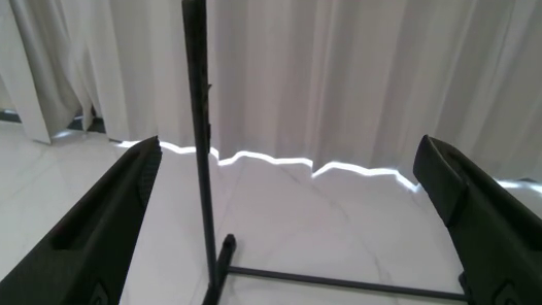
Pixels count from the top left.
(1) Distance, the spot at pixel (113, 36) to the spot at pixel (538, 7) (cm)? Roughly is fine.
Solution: 151 centimeters
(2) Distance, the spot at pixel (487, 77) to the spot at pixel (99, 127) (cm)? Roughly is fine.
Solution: 168 centimeters
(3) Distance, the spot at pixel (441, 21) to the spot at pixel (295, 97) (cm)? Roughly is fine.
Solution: 59 centimeters
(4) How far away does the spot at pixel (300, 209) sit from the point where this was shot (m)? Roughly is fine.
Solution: 1.25 meters
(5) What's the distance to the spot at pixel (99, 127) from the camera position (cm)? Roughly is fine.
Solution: 162 centimeters
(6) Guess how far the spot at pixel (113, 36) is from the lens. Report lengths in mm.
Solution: 1322 millimeters
